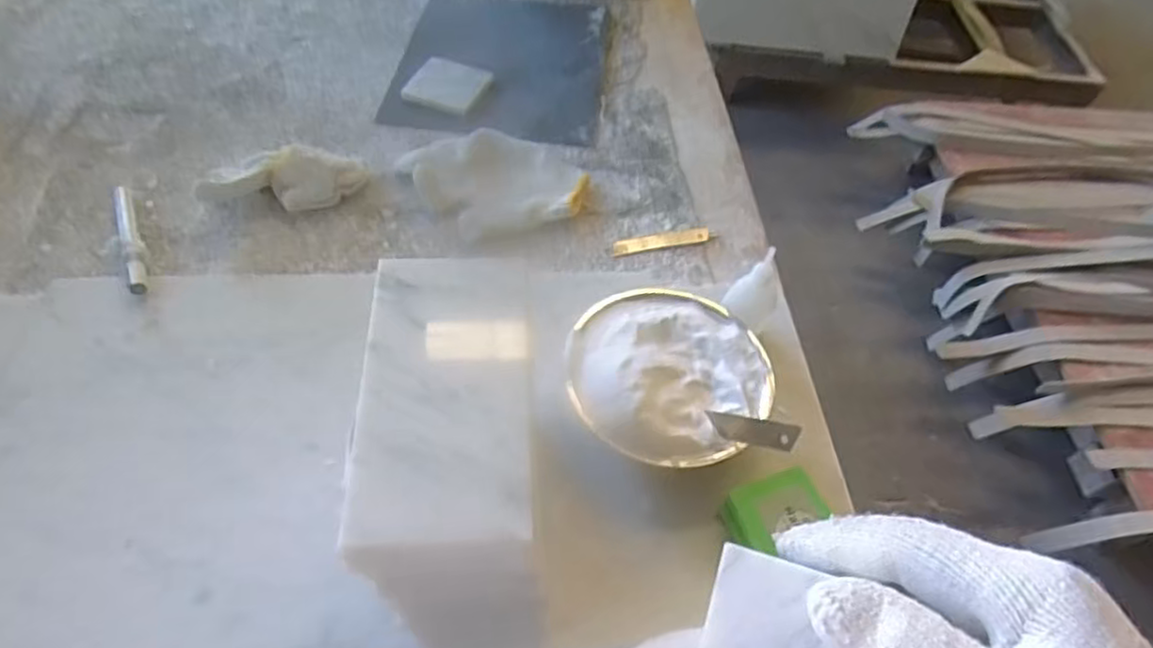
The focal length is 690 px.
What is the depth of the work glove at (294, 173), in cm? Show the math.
Opposite edges: (195, 193), (370, 174)
True size ≈ 15.6 cm
Size in the image = √((370 - 195)² + (193 - 174)²) = 176 px
Depth = focal length · true size / size in the image = 690 · 15.6 / 176 = 61.2 cm
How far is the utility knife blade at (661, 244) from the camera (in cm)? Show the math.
Opposite edges: (612, 249), (710, 233)
True size ≈ 9.1 cm
Size in the image = √((710 - 612)² + (249 - 233)²) = 99 px
Depth = focal length · true size / size in the image = 690 · 9.1 / 99 = 63.4 cm
